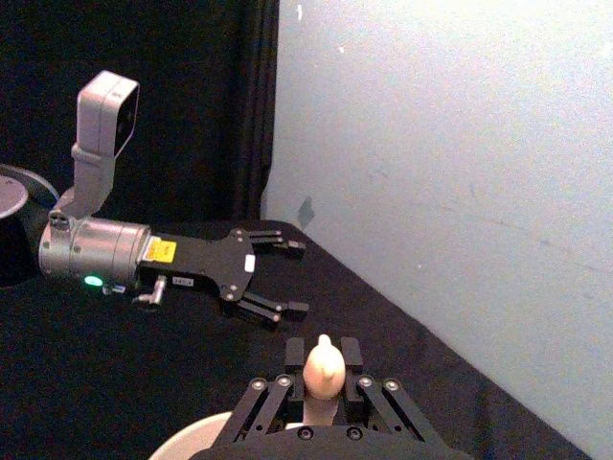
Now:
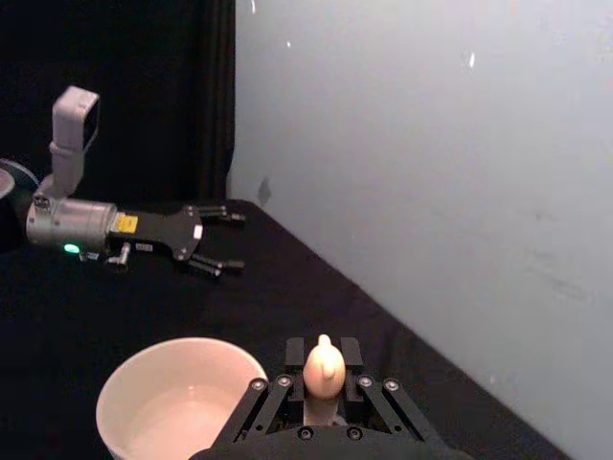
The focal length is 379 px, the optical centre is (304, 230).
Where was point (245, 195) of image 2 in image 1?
[283, 215]
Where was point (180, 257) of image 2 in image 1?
[229, 296]
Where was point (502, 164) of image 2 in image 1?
out of view
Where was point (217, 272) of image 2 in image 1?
[276, 317]
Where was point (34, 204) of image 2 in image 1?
[49, 224]
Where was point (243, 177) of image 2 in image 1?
[281, 195]
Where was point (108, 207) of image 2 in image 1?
[141, 229]
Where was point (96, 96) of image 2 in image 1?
[134, 83]
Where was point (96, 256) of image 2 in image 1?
[122, 289]
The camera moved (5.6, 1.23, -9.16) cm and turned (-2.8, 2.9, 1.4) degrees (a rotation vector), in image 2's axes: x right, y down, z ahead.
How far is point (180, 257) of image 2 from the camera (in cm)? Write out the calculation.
In image 1: (229, 296)
Lens distortion: small
Corrected for the turn = (229, 296) rotated by (2.8, -2.9, -1.4) degrees = (211, 280)
Disparity in x = 211 - 180 = 31 px
Pixels from centre = 211 - 304 = -93 px
Depth = (focal length * move right - pixels from centre * move ahead) / disparity = (379 * 5.6 - (-93) * (-9.16)) / 31 = (2122.4 - 851.88) / 31 = 1270.52 / 31 = 41.0 cm
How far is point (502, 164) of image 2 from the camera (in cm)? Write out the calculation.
In image 1: out of view, so can't triangulate
Depth by eye: about 41.2 cm
